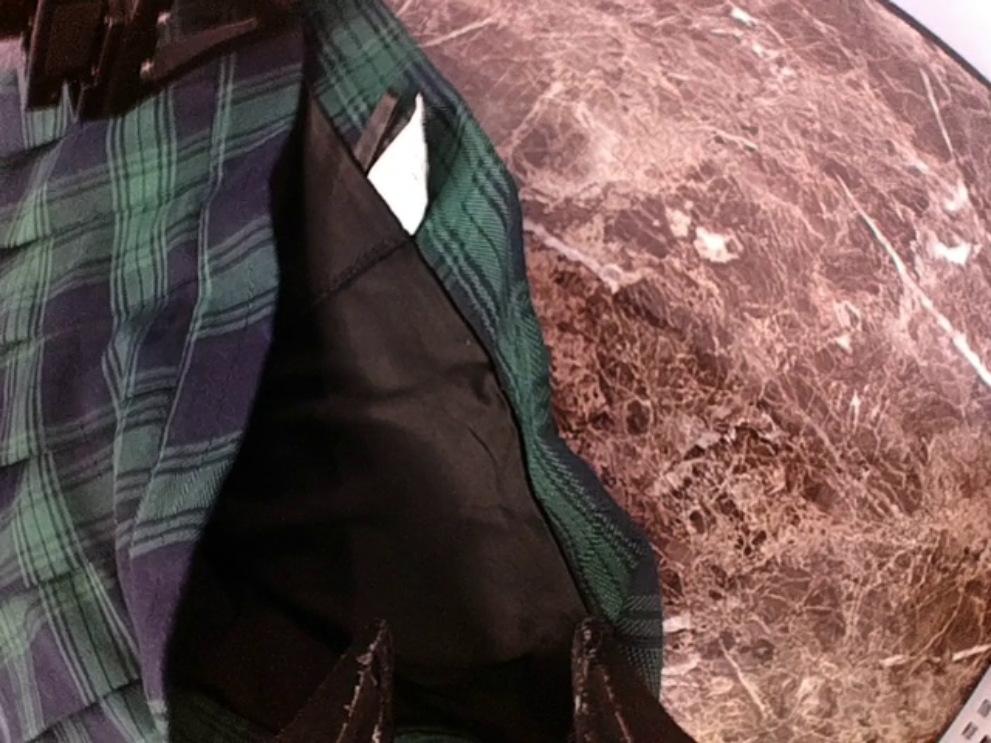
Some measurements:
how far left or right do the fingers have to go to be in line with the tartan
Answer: Roughly 142 mm left for the tartan.
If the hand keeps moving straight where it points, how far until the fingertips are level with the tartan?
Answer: The tartan: 122 mm.
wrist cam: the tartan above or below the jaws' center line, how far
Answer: 42 mm up in the wrist view.
